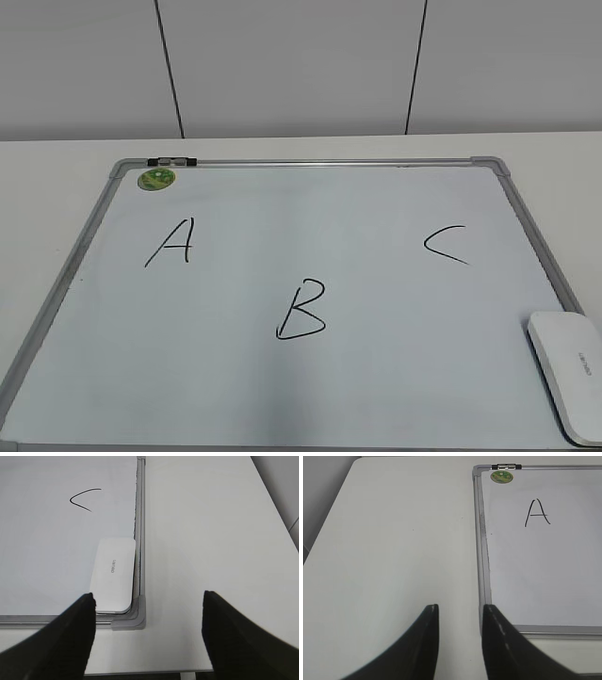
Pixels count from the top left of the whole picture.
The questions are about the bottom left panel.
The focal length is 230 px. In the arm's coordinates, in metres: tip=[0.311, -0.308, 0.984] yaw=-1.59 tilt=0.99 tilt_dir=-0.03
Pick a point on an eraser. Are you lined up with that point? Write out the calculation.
Eraser: pixel (113, 575)
Going straight down, the gripper lands at: (142, 666)
Offset right in the picture ≈ -0.045 m
Offset up in the picture ≈ 0.126 m
Picture right, in the arm's axes = (cos(yaw), sin(yaw)) = (cos(-1.59), sin(-1.59)) = (-0.019, -1.000)
Picture up, in the arm's axes = (-sin(yaw), cos(yaw)) = (1.000, -0.019)
Move = offset right × picture right + offset up × picture up = -0.045 × (-0.019, -1.000) + 0.126 × (1.000, -0.019) = (0.127, 0.043) m
New position = tip + move = (0.311, -0.308) + (0.127, 0.043) = (0.438, -0.265) m
Length of the move = √(0.127² + 0.043²) = 0.134 m
Lined up (within 0.02 m)? 0.134 ≥ 0.02, so no
